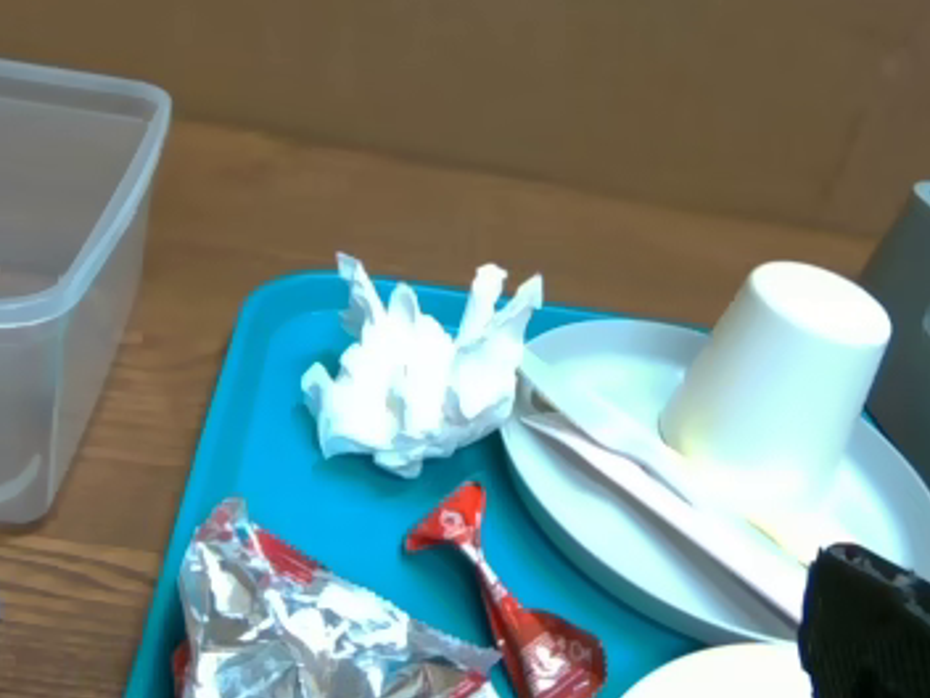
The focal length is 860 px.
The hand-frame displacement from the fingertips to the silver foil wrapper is 21mm to the left, 128mm down and 92mm forward.
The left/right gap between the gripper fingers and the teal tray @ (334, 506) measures 24mm to the left.
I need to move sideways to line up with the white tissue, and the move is 7mm to the right.
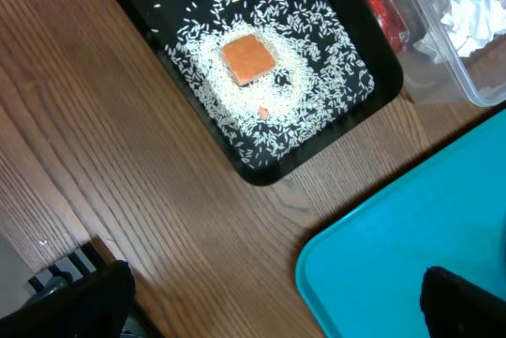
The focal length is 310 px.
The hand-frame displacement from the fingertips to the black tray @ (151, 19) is 119mm to the left, 74mm up and 246mm forward.
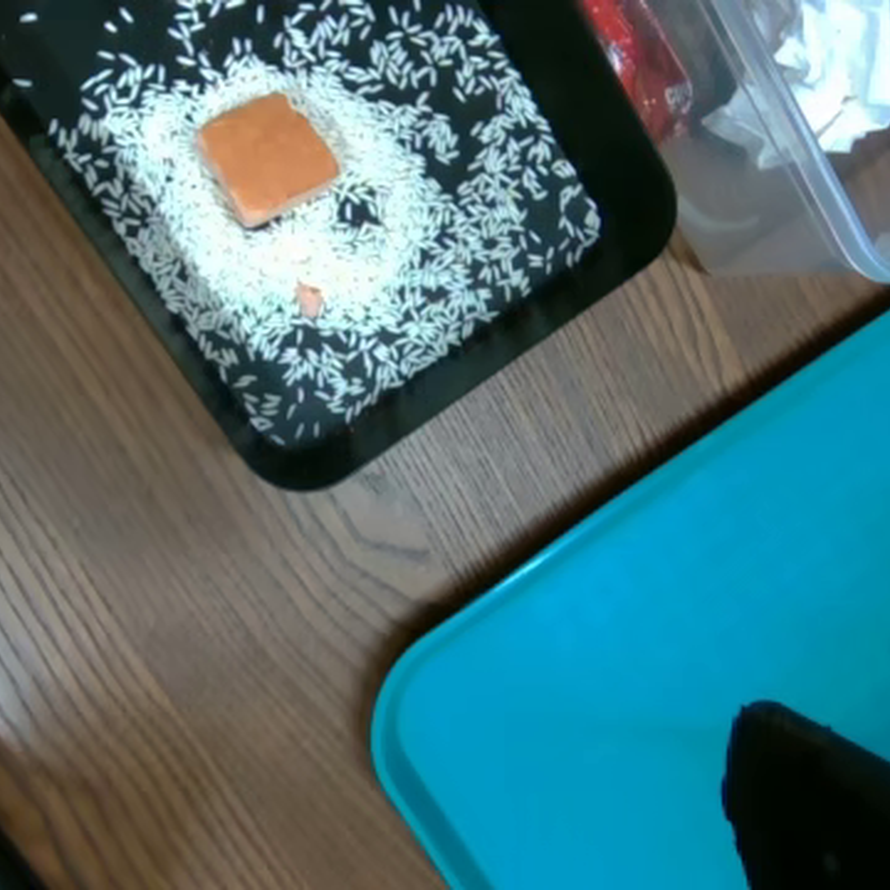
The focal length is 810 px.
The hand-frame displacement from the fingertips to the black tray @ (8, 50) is 121mm to the left, 74mm up and 246mm forward.
